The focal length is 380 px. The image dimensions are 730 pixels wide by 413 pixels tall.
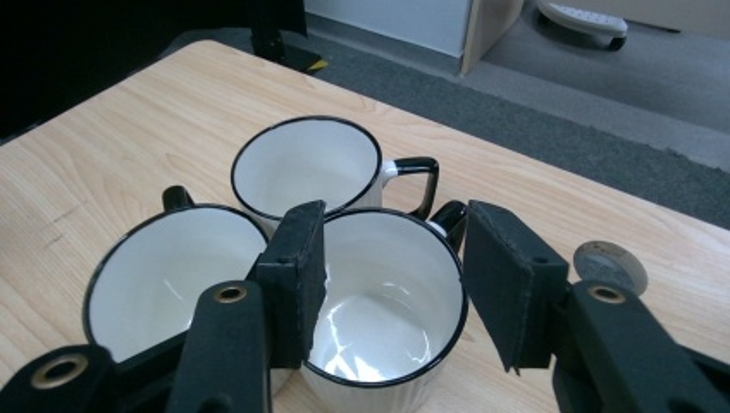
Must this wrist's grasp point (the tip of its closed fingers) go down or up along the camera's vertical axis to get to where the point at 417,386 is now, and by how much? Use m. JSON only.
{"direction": "down", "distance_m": 0.069}

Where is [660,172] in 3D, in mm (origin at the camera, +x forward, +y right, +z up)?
(1130, 904, 101)

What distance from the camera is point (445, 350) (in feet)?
0.483

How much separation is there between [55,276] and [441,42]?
1457 mm

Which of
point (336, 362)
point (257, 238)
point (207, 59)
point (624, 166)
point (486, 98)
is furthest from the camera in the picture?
point (486, 98)

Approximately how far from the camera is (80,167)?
362mm

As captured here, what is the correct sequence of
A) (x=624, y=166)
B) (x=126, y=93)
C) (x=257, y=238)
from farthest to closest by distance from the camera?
(x=624, y=166), (x=126, y=93), (x=257, y=238)

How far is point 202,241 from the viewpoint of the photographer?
0.209 m

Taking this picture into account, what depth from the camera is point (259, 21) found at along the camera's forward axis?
1400mm

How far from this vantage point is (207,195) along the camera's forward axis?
1.094 feet

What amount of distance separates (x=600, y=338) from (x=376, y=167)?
0.171m

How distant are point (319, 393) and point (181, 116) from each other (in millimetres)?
341

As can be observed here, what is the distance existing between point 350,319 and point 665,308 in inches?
8.44

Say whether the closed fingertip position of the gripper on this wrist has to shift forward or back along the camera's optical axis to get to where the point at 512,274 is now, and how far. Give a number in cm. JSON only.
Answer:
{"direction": "back", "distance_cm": 3.7}

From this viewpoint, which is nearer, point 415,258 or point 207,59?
point 415,258

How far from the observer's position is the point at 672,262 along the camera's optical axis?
0.901 ft

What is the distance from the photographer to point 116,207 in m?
0.328

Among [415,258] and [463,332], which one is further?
[463,332]

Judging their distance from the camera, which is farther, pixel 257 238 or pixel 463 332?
pixel 463 332

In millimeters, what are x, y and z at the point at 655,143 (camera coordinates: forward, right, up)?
(1210, 951, 204)

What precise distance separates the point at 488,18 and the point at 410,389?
1558 millimetres

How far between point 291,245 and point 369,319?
0.184 metres

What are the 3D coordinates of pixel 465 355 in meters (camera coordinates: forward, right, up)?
(0.238, 0.065, -0.096)

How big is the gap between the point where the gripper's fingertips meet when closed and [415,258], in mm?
92

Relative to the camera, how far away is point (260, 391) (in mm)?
48

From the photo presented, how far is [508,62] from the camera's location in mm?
1531

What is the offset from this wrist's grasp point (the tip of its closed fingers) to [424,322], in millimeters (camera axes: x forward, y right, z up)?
(126, 30, -68)
